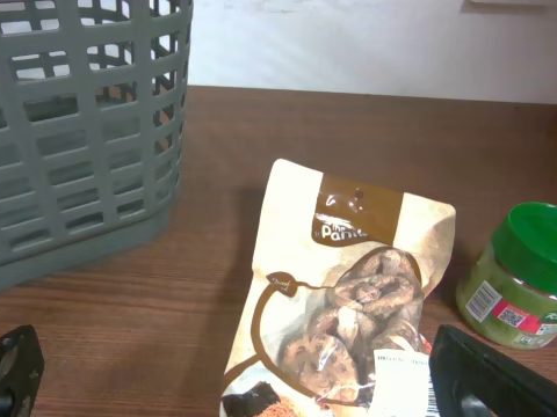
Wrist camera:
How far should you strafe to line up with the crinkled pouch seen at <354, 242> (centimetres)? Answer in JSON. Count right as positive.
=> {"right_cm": 9.0}
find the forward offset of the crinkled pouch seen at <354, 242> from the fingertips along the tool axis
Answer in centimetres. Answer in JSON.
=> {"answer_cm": 18.9}
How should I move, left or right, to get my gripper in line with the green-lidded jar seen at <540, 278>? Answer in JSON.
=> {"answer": "right"}
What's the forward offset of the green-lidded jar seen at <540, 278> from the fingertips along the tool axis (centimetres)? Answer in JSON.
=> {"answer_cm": 11.5}
